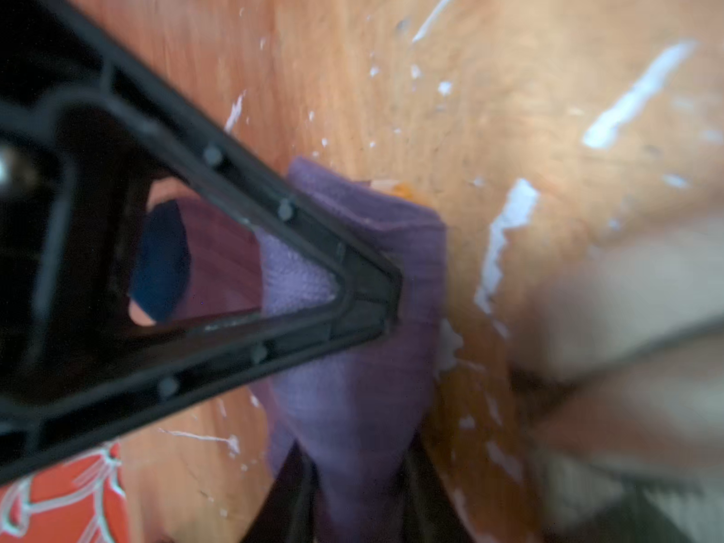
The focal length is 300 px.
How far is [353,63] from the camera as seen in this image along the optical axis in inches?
3.91

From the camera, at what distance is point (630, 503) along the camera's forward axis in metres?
0.059

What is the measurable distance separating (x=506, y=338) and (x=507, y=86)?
0.057m

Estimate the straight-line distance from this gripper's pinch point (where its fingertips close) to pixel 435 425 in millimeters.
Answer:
26

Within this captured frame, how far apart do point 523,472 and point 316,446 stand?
0.052 metres

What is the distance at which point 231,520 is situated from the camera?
0.647ft

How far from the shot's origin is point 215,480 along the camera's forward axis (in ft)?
0.686

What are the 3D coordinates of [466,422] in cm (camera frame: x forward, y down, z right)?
(8.7, 3.9, 2.9)

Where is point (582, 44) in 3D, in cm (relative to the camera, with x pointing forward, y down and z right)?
(6.2, -4.4, 4.5)

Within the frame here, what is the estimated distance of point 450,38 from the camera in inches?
3.10

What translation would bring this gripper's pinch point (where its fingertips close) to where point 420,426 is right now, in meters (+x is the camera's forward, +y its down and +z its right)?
(0.002, -0.003, 0.022)

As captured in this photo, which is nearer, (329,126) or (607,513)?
(607,513)

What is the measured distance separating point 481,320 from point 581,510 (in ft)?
0.130

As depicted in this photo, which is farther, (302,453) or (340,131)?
(340,131)

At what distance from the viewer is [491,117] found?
7.5cm

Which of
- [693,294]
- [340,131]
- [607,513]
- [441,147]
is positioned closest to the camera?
[693,294]

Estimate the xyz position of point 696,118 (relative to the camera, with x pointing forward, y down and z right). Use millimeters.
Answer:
(54, -25, 58)

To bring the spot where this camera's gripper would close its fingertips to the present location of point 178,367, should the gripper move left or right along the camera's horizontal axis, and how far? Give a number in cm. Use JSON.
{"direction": "left", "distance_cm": 2.6}

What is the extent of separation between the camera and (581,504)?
0.064m

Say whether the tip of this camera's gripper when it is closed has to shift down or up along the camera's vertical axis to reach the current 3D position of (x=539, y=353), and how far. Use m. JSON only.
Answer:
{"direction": "up", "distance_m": 0.034}

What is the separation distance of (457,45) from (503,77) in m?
0.016

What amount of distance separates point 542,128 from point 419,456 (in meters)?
0.076

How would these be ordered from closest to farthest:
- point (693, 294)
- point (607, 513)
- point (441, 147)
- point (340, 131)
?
point (693, 294), point (607, 513), point (441, 147), point (340, 131)

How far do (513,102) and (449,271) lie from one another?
0.135 feet

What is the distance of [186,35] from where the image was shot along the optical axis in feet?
0.578

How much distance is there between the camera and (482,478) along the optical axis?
8.6 cm

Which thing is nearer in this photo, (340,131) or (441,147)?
(441,147)
